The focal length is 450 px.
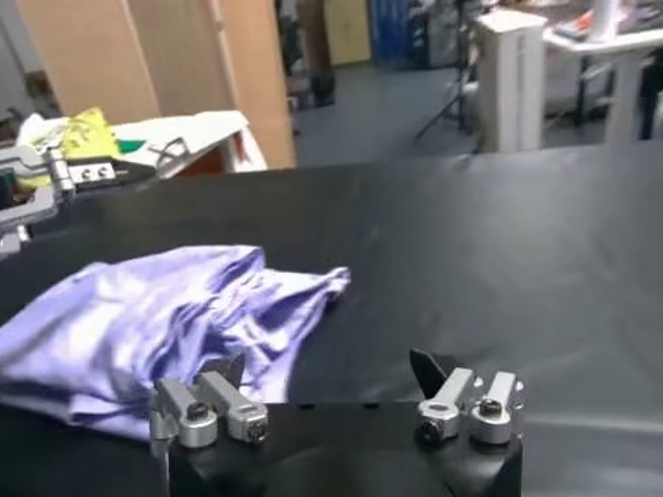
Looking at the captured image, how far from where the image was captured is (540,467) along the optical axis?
239mm

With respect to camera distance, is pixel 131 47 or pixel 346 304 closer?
pixel 346 304

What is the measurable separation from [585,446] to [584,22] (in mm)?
1458

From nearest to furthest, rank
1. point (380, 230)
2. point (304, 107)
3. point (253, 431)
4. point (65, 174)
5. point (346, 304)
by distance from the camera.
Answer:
1. point (253, 431)
2. point (65, 174)
3. point (346, 304)
4. point (380, 230)
5. point (304, 107)

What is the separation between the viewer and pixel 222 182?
74.5 centimetres

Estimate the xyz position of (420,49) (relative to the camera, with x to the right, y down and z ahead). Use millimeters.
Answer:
(1221, -2745, 6228)

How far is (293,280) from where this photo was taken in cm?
38.6

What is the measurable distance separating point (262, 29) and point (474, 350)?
252.6cm

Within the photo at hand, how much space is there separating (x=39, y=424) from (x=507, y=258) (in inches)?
16.36

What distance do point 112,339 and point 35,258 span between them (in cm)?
38.9

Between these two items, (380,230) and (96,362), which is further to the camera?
(380,230)

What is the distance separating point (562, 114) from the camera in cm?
328.8

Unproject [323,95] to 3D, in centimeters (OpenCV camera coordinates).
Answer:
(-10.0, -174.6, 509.9)

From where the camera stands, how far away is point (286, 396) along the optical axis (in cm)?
31.2

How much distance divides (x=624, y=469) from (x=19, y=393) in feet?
1.322

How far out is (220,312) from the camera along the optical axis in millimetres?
342

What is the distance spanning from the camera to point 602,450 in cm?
24.3

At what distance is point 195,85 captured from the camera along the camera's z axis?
7.578 feet

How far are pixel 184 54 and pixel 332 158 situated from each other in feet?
4.621

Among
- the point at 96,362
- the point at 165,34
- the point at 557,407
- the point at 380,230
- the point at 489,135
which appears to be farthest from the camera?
the point at 165,34

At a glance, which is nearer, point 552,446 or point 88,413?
point 552,446

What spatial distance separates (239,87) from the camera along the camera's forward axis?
231.6cm

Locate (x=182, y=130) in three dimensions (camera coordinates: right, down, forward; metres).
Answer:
(-0.407, -0.323, 1.198)
